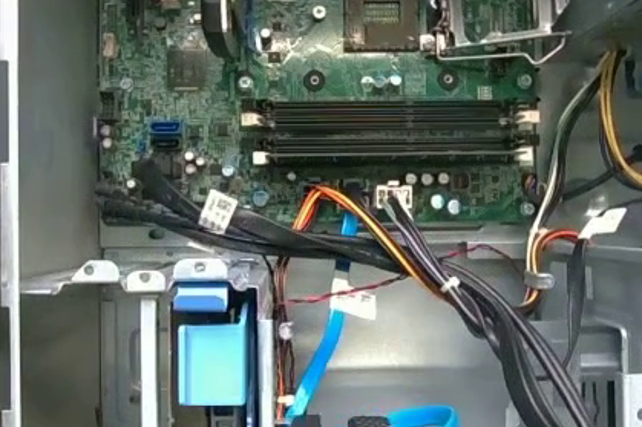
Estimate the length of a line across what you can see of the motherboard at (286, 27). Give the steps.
Real size: about 24.3 cm
Edge pixels: (102, 24), (550, 32)
Apparent size = sqrt((550 - 102)^2 + (32 - 24)^2) = 448 px
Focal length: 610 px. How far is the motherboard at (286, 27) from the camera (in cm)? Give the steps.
Distance = focal length * real size / apparent size = 610 * 24.3 / 448 = 33.1 cm
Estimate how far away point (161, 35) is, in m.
0.339
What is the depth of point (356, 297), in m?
0.294
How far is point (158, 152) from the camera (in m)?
0.334
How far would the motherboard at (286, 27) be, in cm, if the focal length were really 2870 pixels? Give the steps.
Distance = focal length * real size / apparent size = 2870 * 24.3 / 448 = 155.7 cm
